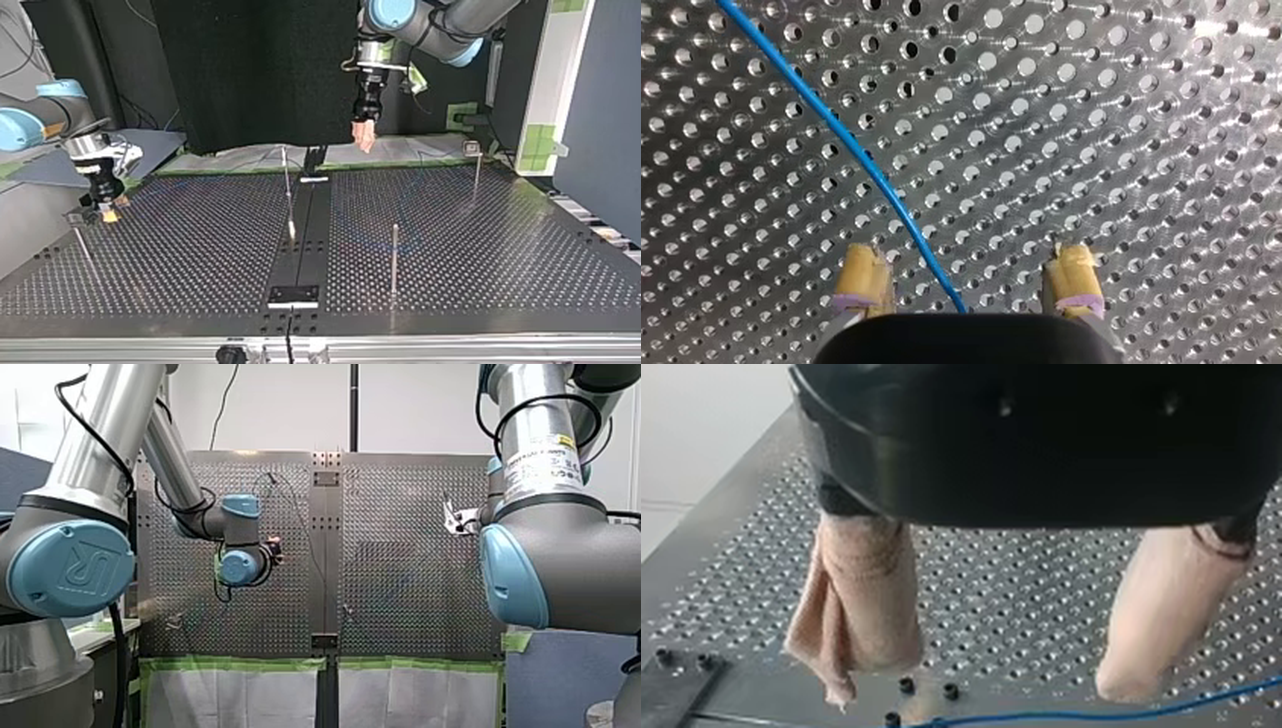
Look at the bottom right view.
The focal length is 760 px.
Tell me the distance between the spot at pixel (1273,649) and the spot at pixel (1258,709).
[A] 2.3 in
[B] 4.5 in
A
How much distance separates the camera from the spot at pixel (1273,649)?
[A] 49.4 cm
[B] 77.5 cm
A
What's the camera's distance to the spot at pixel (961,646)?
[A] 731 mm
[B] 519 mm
B
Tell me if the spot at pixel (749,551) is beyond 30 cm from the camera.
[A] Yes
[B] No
A
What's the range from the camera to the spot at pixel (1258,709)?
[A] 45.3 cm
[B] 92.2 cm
A
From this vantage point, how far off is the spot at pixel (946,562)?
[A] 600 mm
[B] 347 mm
A
